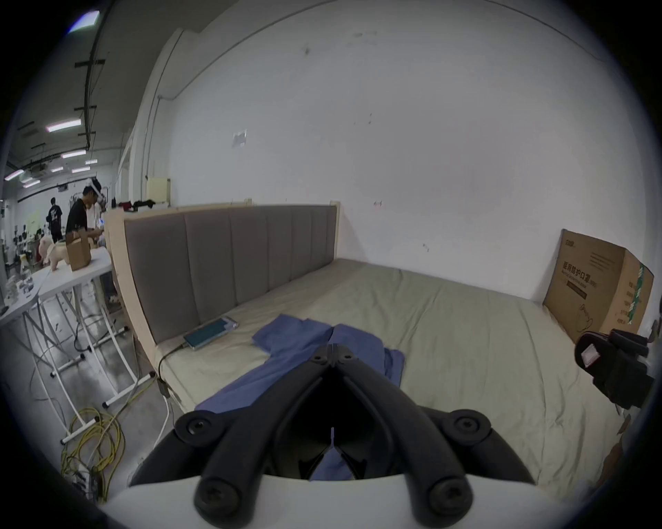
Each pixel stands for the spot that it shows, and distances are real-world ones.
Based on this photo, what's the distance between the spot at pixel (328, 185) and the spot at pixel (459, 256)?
94.8 centimetres.

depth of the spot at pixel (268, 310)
63.8 centimetres.

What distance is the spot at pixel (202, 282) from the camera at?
49.7 centimetres.

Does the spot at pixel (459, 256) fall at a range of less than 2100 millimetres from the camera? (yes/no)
Yes.

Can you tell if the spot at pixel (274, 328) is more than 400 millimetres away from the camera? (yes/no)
Yes.

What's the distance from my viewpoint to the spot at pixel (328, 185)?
125.6 centimetres.

